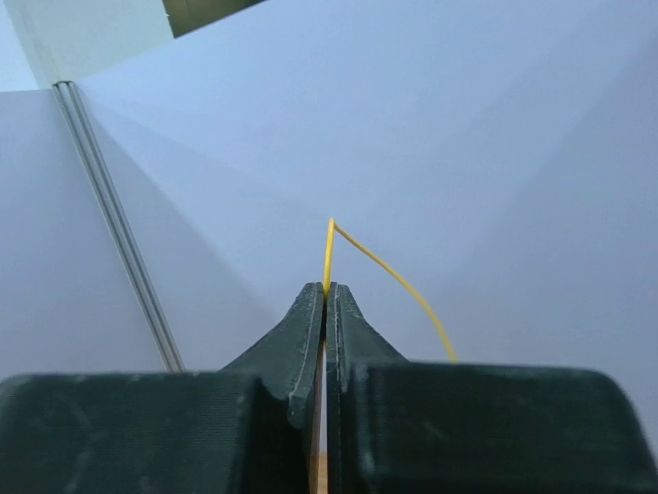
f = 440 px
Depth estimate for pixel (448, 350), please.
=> 801 mm
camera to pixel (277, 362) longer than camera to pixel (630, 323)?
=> no
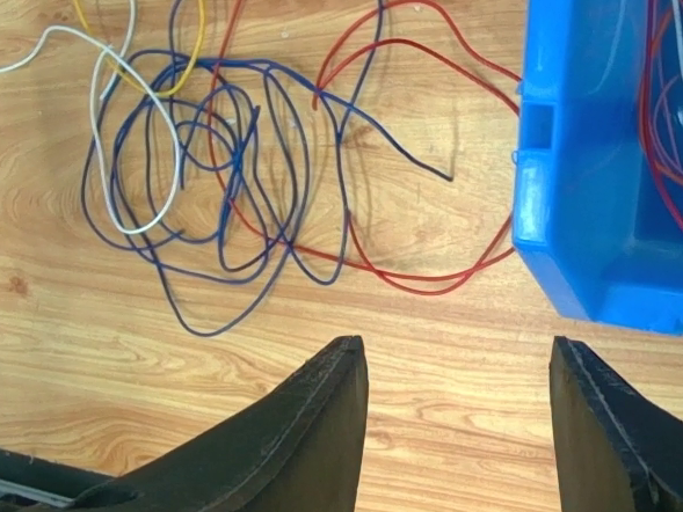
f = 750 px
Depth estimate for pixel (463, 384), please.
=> 337 mm
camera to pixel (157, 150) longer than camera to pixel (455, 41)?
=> yes
